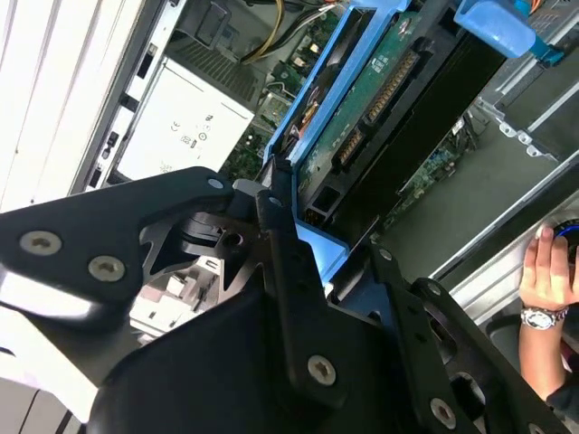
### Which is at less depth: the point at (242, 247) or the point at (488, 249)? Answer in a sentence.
When the point at (242, 247) and the point at (488, 249) are compared by distance to the camera, the closer is the point at (242, 247).

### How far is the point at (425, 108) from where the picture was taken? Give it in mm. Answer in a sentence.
The camera is separated from the point at (425, 108) by 112 mm.

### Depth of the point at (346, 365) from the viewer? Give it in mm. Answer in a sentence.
The estimated depth of the point at (346, 365) from the camera is 68 mm.

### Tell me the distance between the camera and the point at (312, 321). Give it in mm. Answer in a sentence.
The point at (312, 321) lies at roughly 73 mm from the camera.

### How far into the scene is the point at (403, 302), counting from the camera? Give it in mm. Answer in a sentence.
The point at (403, 302) is at a depth of 96 mm.

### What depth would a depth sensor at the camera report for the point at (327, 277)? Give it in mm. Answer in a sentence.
The camera is separated from the point at (327, 277) by 133 mm.

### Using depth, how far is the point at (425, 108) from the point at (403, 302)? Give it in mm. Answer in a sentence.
The distance from the point at (425, 108) to the point at (403, 302) is 60 mm.

